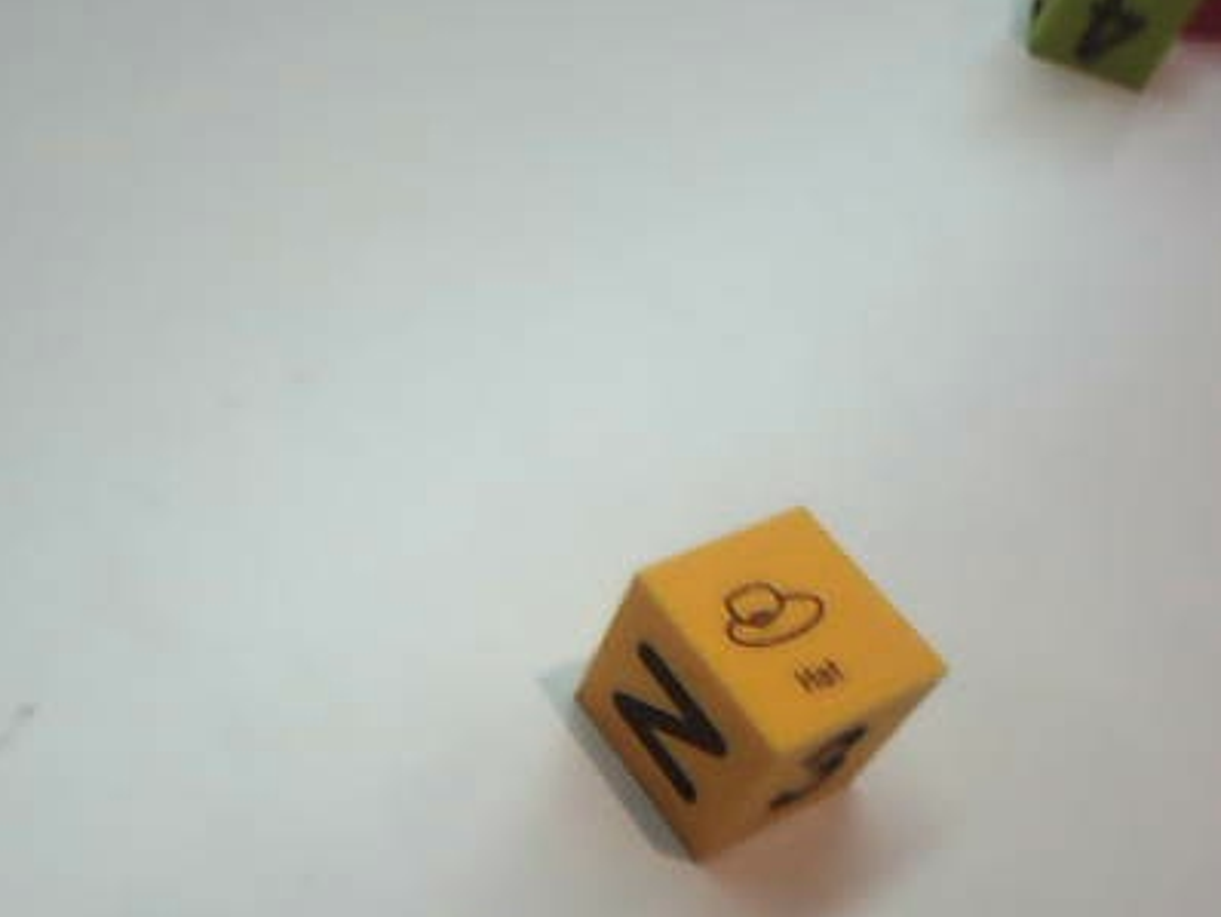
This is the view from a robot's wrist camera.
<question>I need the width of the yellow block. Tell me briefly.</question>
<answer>roughly 6.9 cm</answer>
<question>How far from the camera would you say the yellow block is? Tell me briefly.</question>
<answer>About 28.7 cm from the camera.</answer>
